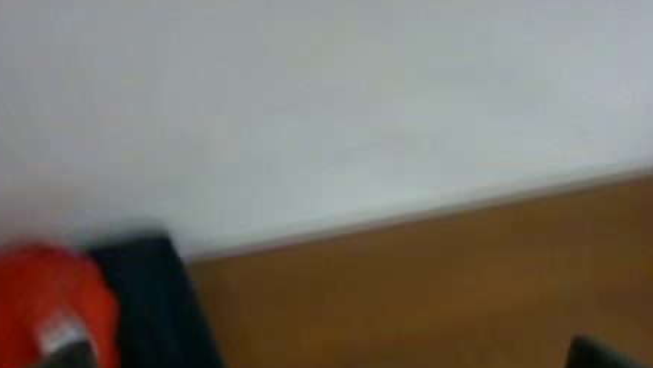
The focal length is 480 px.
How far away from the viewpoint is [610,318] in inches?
20.53

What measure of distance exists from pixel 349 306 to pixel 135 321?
21.8 cm

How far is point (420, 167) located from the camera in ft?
1.782

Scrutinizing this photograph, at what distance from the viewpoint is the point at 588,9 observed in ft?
1.412

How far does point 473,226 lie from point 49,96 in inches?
18.61

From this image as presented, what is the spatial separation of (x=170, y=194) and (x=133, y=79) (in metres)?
0.136

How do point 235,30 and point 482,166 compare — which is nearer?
point 235,30

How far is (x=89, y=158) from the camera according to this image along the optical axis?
1.349 ft

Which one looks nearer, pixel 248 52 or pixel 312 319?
pixel 248 52

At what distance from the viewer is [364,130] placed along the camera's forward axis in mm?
473

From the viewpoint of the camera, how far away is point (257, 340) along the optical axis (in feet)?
1.609

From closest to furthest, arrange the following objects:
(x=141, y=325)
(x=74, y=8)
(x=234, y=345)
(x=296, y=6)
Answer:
(x=74, y=8) → (x=296, y=6) → (x=141, y=325) → (x=234, y=345)

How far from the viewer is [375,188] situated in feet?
1.806

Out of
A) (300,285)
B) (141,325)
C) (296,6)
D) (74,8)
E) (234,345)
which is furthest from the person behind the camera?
(300,285)

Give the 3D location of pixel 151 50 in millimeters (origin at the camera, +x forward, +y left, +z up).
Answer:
(354, 128, 97)

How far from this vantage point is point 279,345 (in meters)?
0.489

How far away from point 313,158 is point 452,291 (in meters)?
0.220

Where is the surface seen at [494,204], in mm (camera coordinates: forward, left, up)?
(623, -220, -27)

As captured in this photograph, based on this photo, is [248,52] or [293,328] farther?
[293,328]

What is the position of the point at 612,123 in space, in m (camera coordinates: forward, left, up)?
(0.575, -0.349, 0.074)

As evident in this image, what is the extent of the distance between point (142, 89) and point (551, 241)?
494mm

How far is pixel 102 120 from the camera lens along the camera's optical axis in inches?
15.24

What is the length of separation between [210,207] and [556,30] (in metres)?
0.377
